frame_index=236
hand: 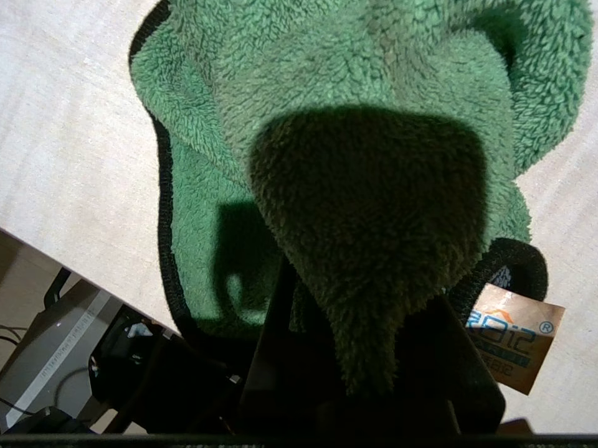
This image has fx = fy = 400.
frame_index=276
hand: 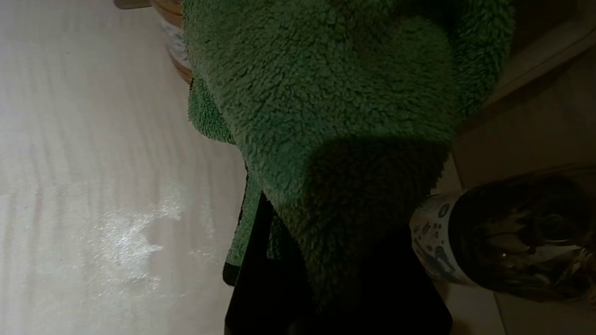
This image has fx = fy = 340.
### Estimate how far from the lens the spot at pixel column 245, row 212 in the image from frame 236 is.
13.6 centimetres

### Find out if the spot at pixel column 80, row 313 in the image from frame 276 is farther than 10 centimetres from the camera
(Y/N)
Y

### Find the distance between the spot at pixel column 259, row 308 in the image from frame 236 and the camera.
14.1 centimetres

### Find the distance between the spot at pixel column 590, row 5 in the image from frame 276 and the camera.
14.2 centimetres

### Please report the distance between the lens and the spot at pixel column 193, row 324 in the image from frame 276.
25.7 centimetres

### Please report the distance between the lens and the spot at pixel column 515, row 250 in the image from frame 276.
15.0 centimetres

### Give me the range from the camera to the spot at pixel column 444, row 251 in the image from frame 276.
19.4 centimetres

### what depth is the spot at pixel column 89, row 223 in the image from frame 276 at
26.1 centimetres

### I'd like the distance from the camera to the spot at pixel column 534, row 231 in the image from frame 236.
14.2 centimetres

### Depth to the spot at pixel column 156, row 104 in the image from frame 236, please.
12.6 centimetres

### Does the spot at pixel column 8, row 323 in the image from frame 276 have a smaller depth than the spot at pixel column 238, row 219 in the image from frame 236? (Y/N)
N

